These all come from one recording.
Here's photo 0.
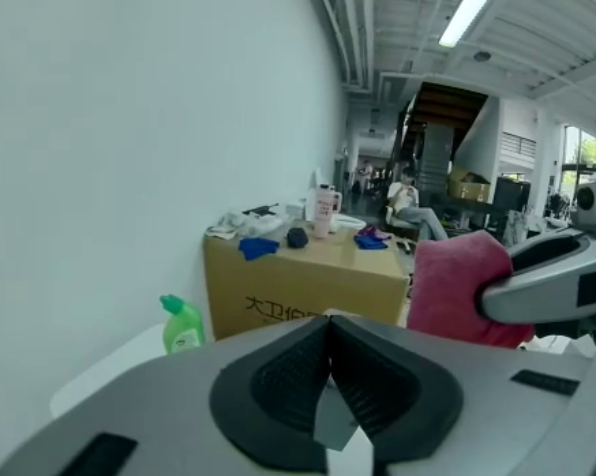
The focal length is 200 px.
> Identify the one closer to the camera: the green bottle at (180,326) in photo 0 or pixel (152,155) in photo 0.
the green bottle at (180,326) in photo 0
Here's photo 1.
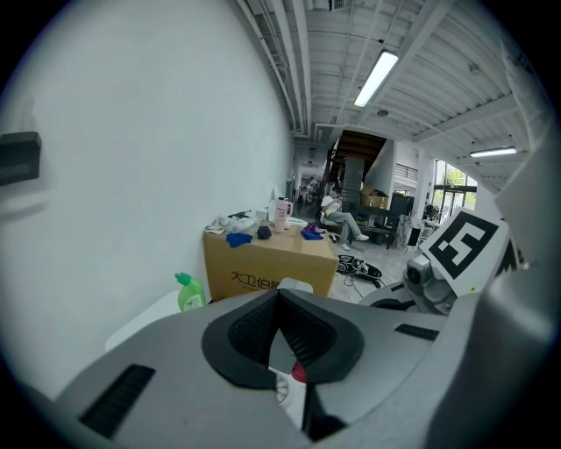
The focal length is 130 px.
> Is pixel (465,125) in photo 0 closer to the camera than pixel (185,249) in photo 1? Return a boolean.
false
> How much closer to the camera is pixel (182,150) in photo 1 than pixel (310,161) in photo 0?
142.1 cm
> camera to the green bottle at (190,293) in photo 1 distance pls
30.7 cm
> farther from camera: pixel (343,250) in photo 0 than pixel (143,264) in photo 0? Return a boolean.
true
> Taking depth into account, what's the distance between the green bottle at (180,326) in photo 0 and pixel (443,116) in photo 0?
428.5 cm
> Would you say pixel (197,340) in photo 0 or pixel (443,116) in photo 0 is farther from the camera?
pixel (443,116) in photo 0
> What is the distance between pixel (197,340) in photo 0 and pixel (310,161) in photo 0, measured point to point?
182.7 cm
